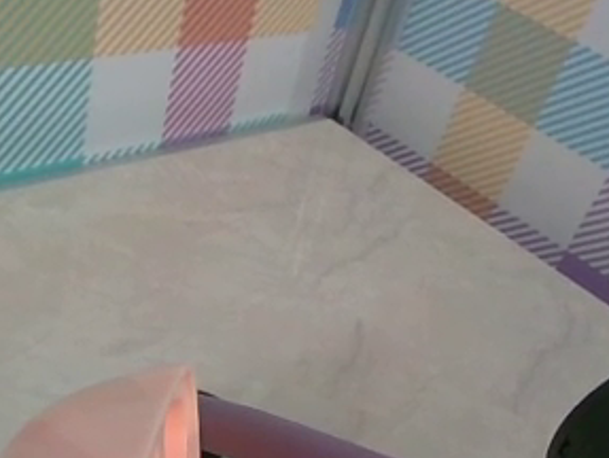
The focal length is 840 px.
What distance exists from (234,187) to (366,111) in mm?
284

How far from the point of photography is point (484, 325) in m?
0.66

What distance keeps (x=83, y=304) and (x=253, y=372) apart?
0.12 m

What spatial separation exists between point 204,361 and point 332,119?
0.49m

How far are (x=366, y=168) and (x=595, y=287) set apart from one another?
0.25m

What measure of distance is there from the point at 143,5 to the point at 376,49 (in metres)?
0.31

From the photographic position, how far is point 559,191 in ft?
2.73

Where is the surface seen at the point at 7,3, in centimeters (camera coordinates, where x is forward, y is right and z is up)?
(59.8, -20.7, 15.6)

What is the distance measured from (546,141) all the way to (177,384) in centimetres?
79.8

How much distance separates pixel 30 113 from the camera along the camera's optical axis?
0.66 metres

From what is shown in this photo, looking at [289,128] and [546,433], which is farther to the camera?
[289,128]

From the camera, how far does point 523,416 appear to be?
57.1 cm

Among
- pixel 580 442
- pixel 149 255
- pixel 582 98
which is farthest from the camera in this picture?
pixel 582 98

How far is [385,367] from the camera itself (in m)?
0.57

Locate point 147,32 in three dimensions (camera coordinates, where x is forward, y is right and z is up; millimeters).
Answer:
(706, -129, 159)

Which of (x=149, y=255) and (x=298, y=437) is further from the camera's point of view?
(x=149, y=255)

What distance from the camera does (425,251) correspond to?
28.61 inches

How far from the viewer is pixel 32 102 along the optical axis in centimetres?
65.3

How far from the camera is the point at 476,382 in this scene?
589 mm

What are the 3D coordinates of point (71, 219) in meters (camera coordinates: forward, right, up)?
(0.621, -0.173, 0.006)

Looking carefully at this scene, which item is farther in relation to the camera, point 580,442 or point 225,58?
point 225,58

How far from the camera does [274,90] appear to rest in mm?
875

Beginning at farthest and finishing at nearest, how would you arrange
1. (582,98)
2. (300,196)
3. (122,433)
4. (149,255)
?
1. (582,98)
2. (300,196)
3. (149,255)
4. (122,433)
